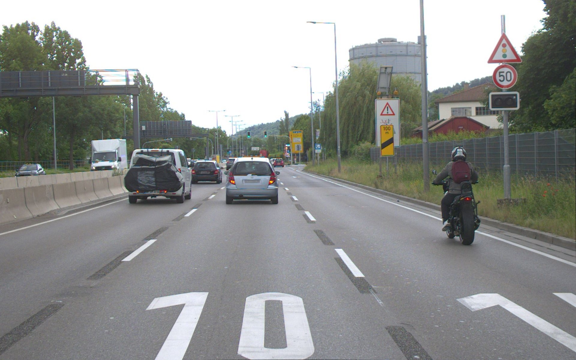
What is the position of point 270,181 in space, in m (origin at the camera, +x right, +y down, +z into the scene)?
(-0.50, 0.16, 33.25)

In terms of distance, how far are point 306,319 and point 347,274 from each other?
3.68 meters

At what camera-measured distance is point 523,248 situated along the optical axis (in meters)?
17.2

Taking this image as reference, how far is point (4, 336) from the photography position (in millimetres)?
8753

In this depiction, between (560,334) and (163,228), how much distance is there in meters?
14.3

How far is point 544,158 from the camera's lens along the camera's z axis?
33533mm

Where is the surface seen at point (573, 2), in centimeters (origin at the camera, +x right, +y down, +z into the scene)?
(1140, -685, 4074)

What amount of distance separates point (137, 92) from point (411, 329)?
178ft

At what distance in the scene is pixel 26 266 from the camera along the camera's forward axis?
47.3ft

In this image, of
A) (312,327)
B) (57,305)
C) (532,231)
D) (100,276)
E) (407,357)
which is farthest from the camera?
(532,231)

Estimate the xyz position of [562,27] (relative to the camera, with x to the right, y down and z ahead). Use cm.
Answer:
(1241, -664, 4606)

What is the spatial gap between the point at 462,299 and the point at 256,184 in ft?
73.7

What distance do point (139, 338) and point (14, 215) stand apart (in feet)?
52.6

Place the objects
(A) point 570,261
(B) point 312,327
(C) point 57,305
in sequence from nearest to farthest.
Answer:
(B) point 312,327
(C) point 57,305
(A) point 570,261

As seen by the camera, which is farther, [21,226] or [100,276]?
[21,226]

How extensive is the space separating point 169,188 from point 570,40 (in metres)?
20.9

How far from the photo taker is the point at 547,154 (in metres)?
33.3

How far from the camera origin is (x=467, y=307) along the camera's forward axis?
10.5 meters

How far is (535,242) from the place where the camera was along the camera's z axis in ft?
60.5

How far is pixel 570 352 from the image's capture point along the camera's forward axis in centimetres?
814

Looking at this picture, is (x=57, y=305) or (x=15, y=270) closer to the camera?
(x=57, y=305)

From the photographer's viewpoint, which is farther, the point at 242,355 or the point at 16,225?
the point at 16,225

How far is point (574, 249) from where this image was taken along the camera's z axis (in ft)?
55.5
